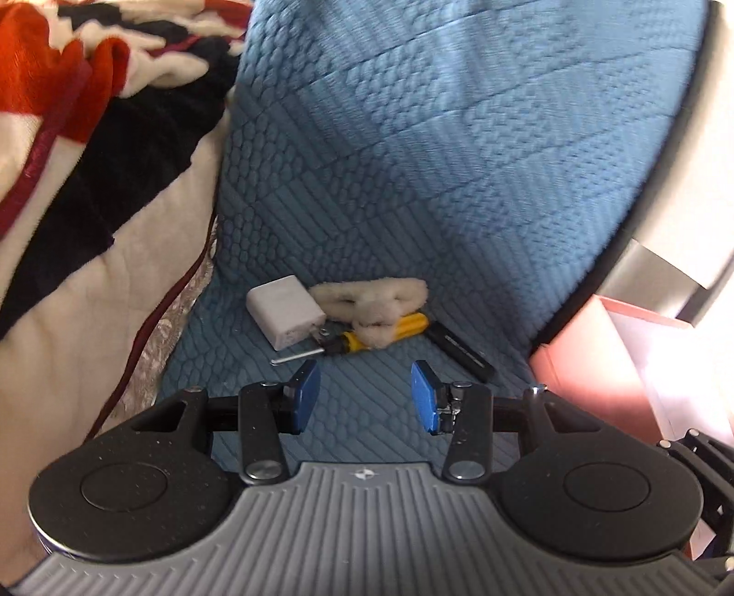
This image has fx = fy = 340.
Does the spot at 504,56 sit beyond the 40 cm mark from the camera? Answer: no
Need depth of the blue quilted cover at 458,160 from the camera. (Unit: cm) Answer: 24.5 cm
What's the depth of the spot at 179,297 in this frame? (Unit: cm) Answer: 23.0 cm
